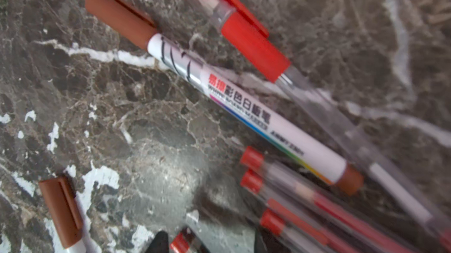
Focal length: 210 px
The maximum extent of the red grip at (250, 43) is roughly 2.9 cm.
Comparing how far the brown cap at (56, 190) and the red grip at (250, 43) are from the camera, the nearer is the red grip.
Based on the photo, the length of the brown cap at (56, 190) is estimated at 4.0 cm.
